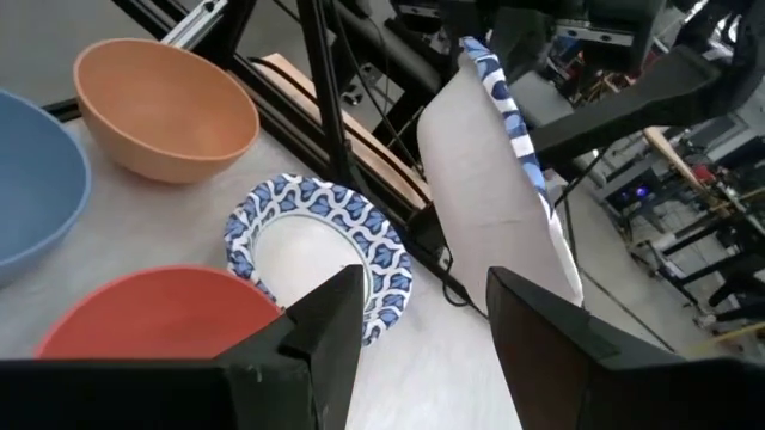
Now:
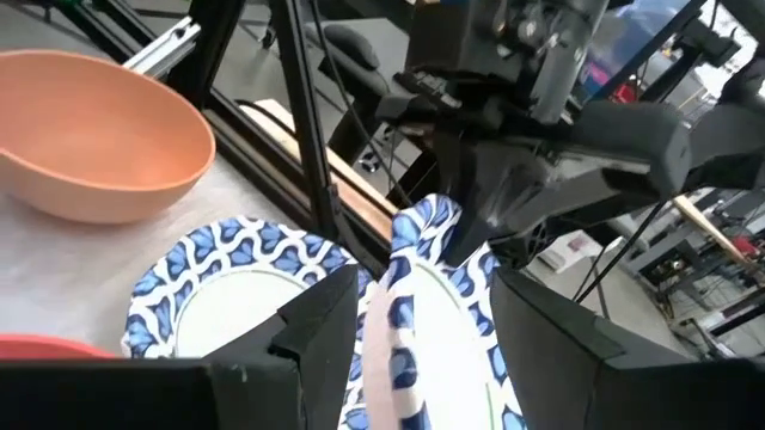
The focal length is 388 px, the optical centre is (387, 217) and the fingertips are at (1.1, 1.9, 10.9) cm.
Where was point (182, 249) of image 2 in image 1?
[252, 201]
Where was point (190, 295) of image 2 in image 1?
[257, 235]
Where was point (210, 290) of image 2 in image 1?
[268, 231]
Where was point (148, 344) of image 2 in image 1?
[251, 270]
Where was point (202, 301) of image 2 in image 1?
[264, 239]
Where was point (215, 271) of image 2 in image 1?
[271, 217]
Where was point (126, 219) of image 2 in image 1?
[197, 180]
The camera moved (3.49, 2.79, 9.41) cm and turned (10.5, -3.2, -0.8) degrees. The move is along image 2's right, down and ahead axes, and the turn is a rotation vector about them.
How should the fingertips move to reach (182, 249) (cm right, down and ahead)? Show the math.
Match in image 1: (252, 201)
Lens distortion: small
With the camera's turn undone = (252, 201) rotated by (-10.5, 3.2, 0.8) degrees = (275, 270)
Disparity in x = 275 - 182 = 93 px
Pixels from centre = 275 - 387 = -112 px
Depth = (focal length * move right - pixels from centre * move ahead) / disparity = (388 * 3.49 - (-112) * 9.41) / 93 = (1354.12 - (-1053.92)) / 93 = 2408.04 / 93 = 25.9 cm
Right of the camera = (x - centre x) * depth / focal length = (182 - 387) * 25.9 / 388 = -13.7 cm
Down from the camera = (y - centre y) * depth / focal length = (249 - 217) * 25.9 / 388 = 2.1 cm
Offset = (right, down, depth) - fingertips = (-13.7, 2.1, 25.9) - (1.1, 1.9, 10.9) = (-14.8, 0.2, 15.0) cm
Is that point where the fingertips would close? no
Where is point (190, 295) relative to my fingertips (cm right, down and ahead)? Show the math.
Match in image 1: (257, 235)
Lens distortion: small
With the camera's turn undone = (257, 235) rotated by (-10.5, 3.2, 0.8) degrees = (277, 305)
Disparity in x = 277 - 190 = 87 px
Pixels from centre = 277 - 387 = -110 px
Depth = (focal length * move right - pixels from centre * move ahead) / disparity = (388 * 3.49 - (-110) * 9.41) / 87 = (1354.12 - (-1035.1)) / 87 = 2389.22 / 87 = 27.5 cm
Right of the camera = (x - centre x) * depth / focal length = (190 - 387) * 27.5 / 388 = -14.0 cm
Down from the camera = (y - centre y) * depth / focal length = (295 - 217) * 27.5 / 388 = 5.5 cm
Offset = (right, down, depth) - fingertips = (-14.0, 5.5, 27.5) - (1.1, 1.9, 10.9) = (-15.1, 3.6, 16.6) cm
Is that point where the fingertips would close? no
